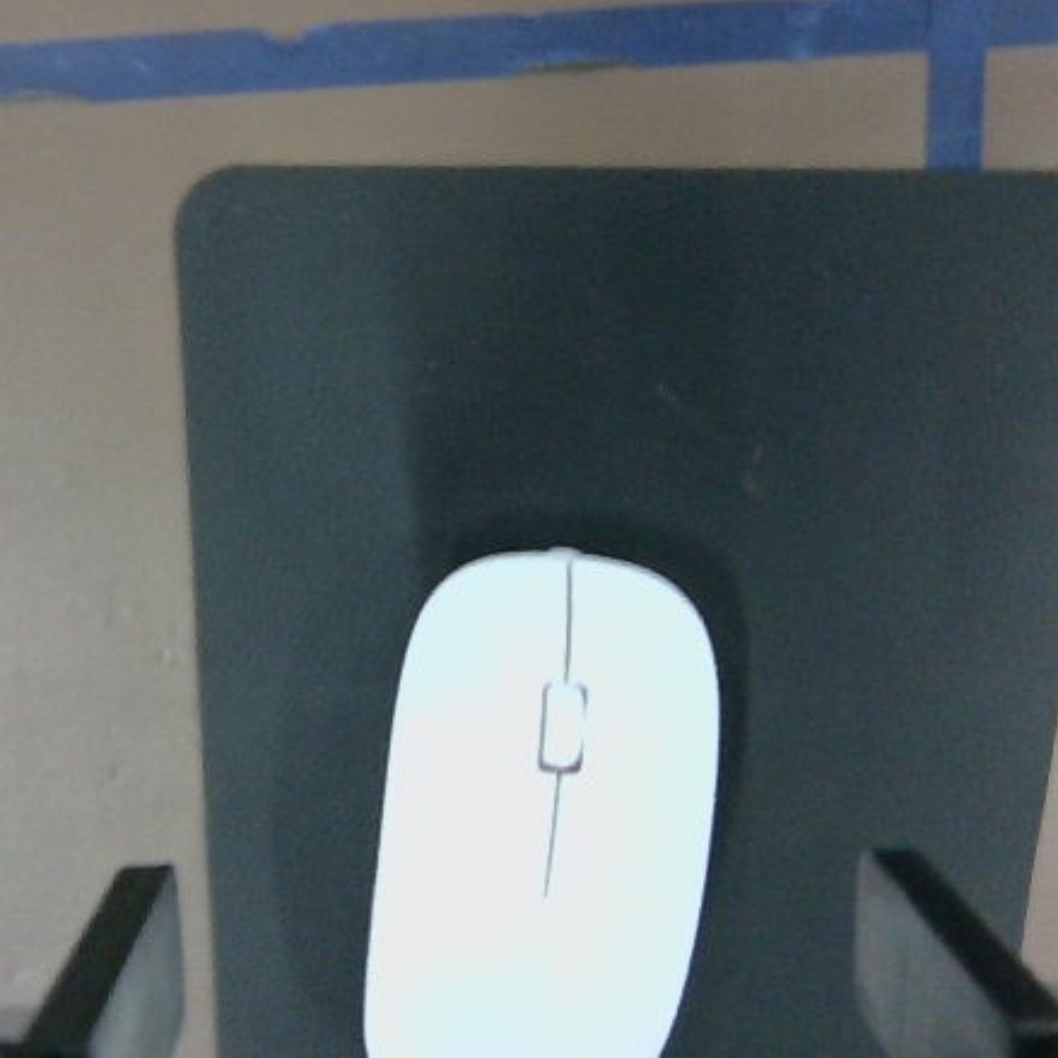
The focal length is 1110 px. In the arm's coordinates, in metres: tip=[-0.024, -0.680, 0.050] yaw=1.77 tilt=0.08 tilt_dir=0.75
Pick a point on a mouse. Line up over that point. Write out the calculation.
Mouse: pixel (550, 794)
Spot straight below the gripper: (495, 803)
Gap right in the picture ≈ 0.009 m
Gap up in the picture ≈ 0.001 m
Picture right, in the arm's axes = (cos(yaw), sin(yaw)) = (cos(1.77), sin(1.77)) = (-0.198, 0.980)
Picture up, in the arm's axes = (-sin(yaw), cos(yaw)) = (-0.980, -0.198)
Move = gap right · picture right + gap up · picture up = 0.009 · (-0.198, 0.980) + 0.001 · (-0.980, -0.198) = (-0.003, 0.009) m
New position = tip + move = (-0.024, -0.680) + (-0.003, 0.009) = (-0.027, -0.671) m
Length of the move = √((-0.003)² + 0.009²) = 0.009 m
Lined up to begin with (within 0.02 m)? 0.009 < 0.02, so yes
